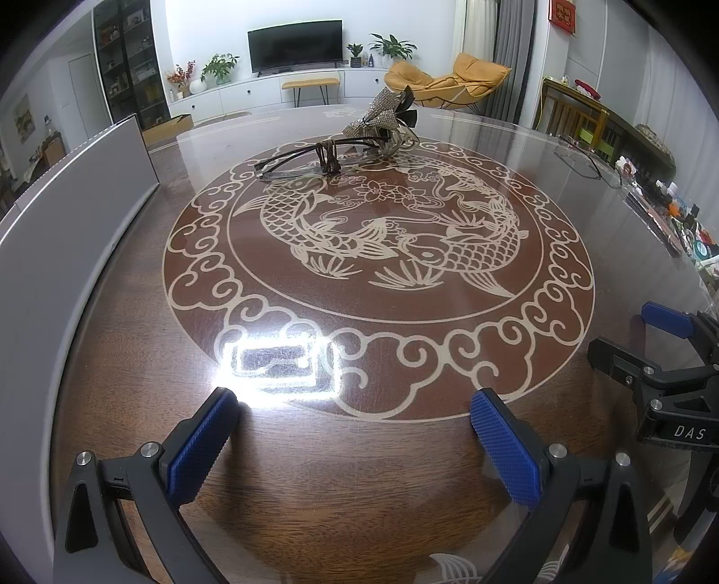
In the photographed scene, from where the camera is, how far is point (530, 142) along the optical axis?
366 millimetres

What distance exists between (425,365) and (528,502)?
0.085 metres

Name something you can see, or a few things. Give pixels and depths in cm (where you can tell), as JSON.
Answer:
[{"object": "carp medallion", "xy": [382, 225], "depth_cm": 19.2}, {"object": "rhinestone bow clip", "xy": [375, 119], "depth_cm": 22.6}, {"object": "grey board", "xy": [77, 225]}, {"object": "tabletop", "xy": [315, 494], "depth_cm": 9.7}]

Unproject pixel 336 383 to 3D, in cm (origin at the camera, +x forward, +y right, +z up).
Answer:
(12.7, -0.7, -3.3)

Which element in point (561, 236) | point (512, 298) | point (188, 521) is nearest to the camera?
point (188, 521)

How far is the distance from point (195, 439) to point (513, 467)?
10.7 cm

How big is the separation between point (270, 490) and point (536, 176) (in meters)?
0.413

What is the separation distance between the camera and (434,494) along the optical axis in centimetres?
9.6

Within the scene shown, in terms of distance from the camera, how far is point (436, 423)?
11.5 cm

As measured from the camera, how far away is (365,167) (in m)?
0.248

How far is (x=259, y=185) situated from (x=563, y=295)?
0.274 metres

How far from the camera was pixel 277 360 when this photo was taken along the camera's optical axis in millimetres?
133

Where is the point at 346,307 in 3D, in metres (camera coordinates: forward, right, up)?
(0.152, -0.003, 0.004)

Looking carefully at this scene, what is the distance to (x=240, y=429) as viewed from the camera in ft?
0.371

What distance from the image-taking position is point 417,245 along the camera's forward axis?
7.08 inches

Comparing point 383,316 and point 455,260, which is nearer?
point 383,316

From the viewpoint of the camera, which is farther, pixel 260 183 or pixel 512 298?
pixel 260 183

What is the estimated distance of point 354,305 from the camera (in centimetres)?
15.2
